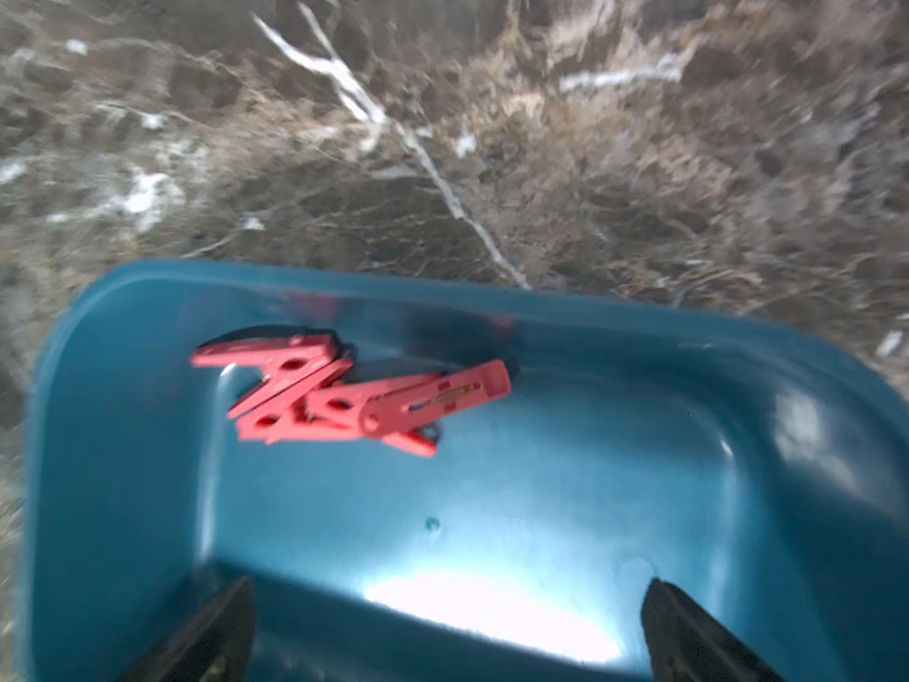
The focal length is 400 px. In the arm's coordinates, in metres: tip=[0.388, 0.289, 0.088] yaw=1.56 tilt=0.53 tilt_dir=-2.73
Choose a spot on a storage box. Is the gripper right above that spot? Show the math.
Storage box: at (498, 528)
Where the gripper would land: (487, 508)
Gap right in the image ≈ 0.004 m
Gap up in the image ≈ -0.007 m
Image right, in the arm's axes = (cos(yaw), sin(yaw)) = (cos(1.56), sin(1.56)) = (0.011, 1.000)
Image up, in the arm's axes = (-sin(yaw), cos(yaw)) = (-1.000, 0.011)
Move = gap right × image right + gap up × image up = 0.004 × (0.011, 1.000) + (-0.007) × (-1.000, 0.011) = (0.007, 0.004) m
Goal = tip + move = (0.388, 0.289) + (0.007, 0.004) = (0.395, 0.293) m
Distance to move = √(0.007² + 0.004²) = 0.008 m
Lined up (within 0.02 m)? 0.008 < 0.02, so yes
